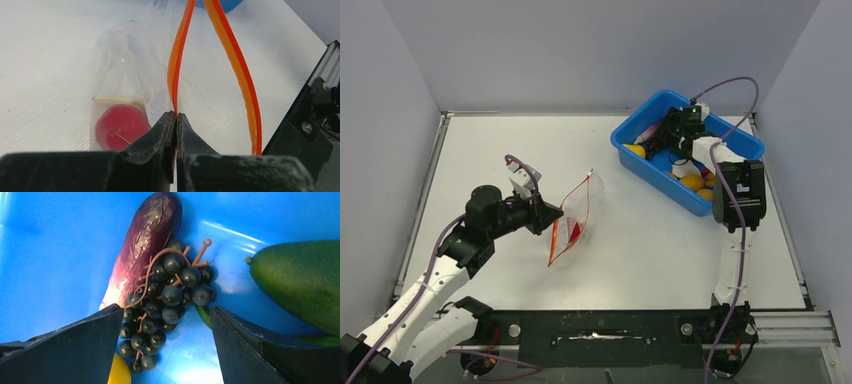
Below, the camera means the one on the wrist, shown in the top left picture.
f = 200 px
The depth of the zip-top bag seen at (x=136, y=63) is 14.6 inches.
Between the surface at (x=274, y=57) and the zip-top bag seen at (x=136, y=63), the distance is 14.5 inches.
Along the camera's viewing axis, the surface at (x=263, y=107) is 17.4 inches out.
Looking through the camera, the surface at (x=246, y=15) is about 21.0 inches away.
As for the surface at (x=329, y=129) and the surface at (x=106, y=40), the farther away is the surface at (x=329, y=129).
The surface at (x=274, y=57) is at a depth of 20.1 inches.
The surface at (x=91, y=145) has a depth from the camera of 12.3 inches.
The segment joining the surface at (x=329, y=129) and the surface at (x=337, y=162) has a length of 3.0 inches.
